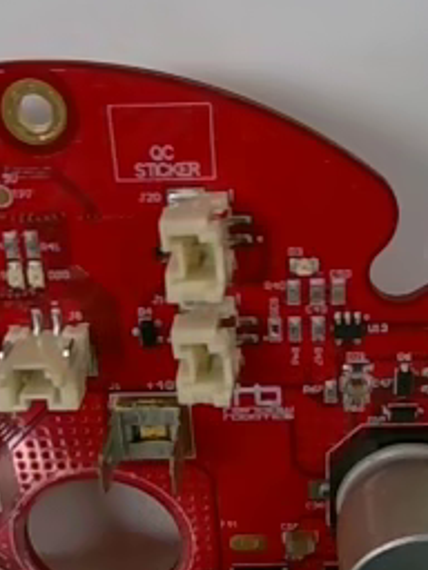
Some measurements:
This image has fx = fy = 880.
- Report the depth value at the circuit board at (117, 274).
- 9.3 centimeters
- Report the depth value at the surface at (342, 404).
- 10.0 centimeters
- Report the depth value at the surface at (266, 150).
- 8.7 centimeters
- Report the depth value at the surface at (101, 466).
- 10.4 centimeters
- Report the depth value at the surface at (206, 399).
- 8.8 centimeters
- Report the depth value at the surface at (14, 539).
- 11.1 centimeters
